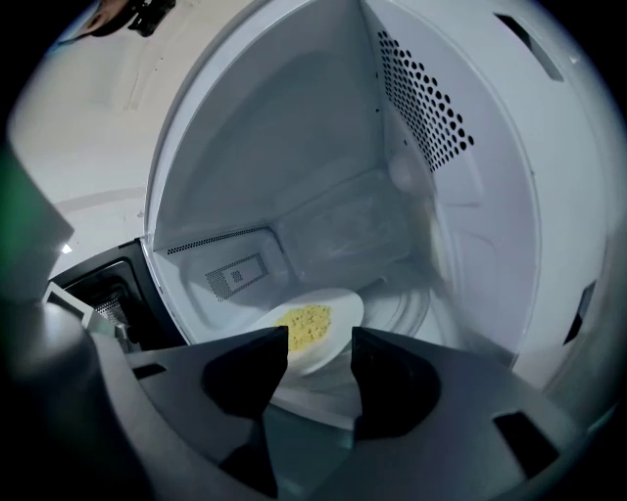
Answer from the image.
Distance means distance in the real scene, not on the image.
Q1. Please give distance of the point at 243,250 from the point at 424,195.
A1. about 30.8 cm

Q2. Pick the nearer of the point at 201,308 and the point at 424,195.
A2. the point at 424,195

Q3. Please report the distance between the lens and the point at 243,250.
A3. about 29.1 cm

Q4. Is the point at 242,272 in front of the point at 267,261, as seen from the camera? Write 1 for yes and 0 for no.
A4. 1

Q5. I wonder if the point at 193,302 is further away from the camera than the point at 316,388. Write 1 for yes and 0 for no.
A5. 1

